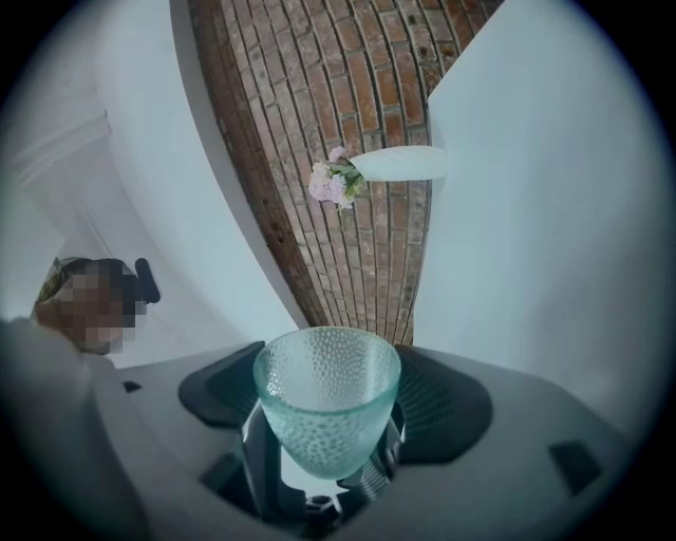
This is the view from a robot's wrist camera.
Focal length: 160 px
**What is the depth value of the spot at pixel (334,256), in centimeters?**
69.9 cm

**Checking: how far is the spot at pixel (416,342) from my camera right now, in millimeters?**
549 mm

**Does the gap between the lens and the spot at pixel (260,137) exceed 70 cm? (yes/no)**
no

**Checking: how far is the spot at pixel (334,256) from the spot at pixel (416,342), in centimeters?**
49.3 cm

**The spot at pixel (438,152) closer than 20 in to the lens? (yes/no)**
yes

